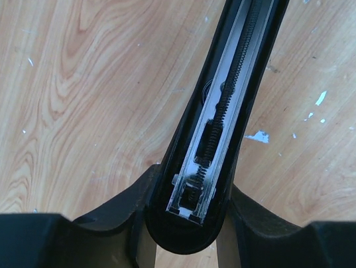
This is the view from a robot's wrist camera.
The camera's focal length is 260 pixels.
Prompt: Depth reading at the surface at [93, 101]?
Response: 20.6 cm

Prompt: Out of the surface at [34, 63] and the open metal channel at pixel [228, 99], which one is the farther away?
Response: the surface at [34, 63]

Prompt: What distance is the surface at [21, 95] from the camera at?
Response: 23.1 cm

Prompt: In terms of depth, which comes first from the camera: the surface at [293, 103] or the surface at [112, 186]?
Response: the surface at [293, 103]

